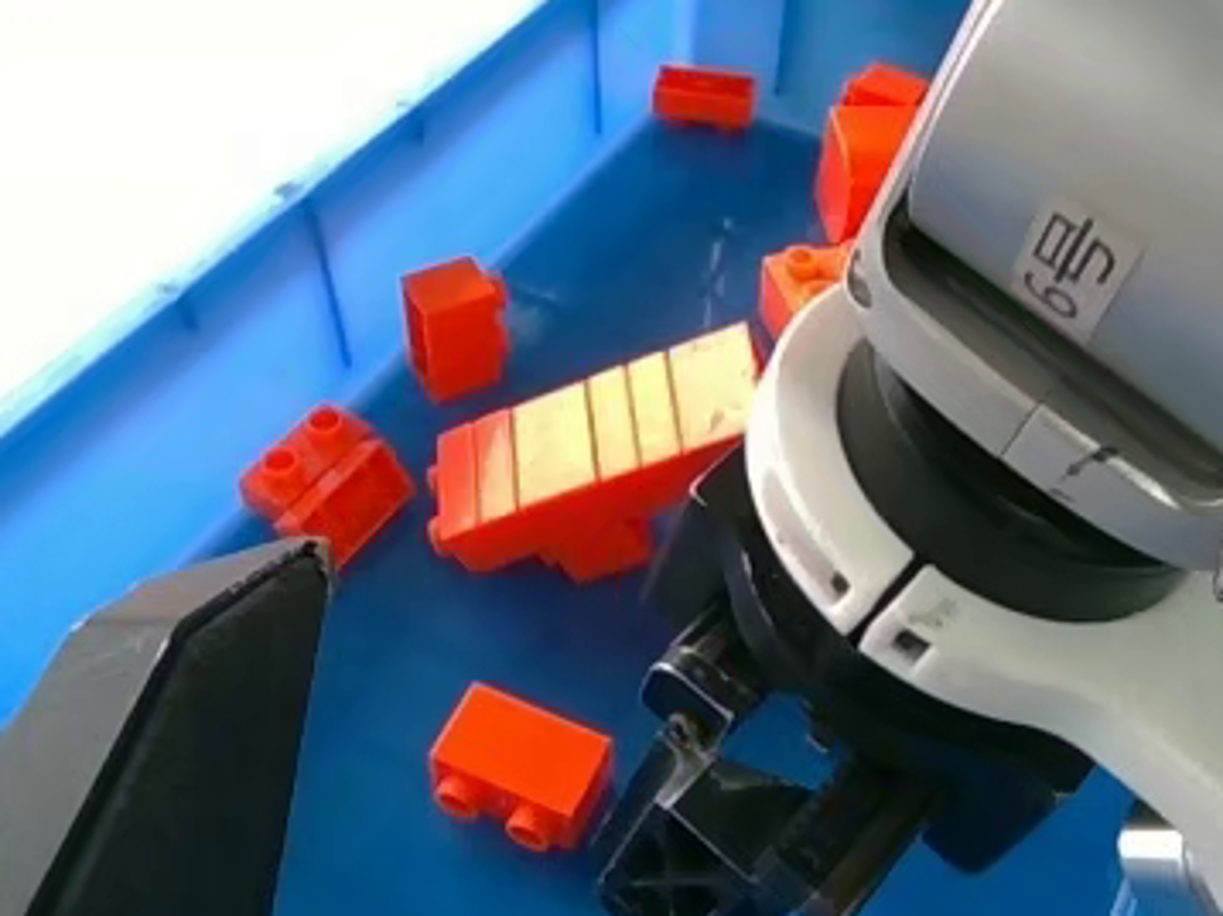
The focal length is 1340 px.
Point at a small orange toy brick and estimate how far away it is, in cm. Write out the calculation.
Location: (514, 763)
Edge pixels: (498, 817), (546, 711)
Size in the image = sqrt((546 - 498)^2 + (817 - 711)^2) = 116 px
Physical size ≈ 2.0 cm
Depth = focal length * physical size / size in the image = 1340 * 2.0 / 116 = 23.1 cm
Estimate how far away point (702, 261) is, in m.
0.34
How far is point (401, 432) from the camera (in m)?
0.30
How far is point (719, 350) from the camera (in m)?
0.27
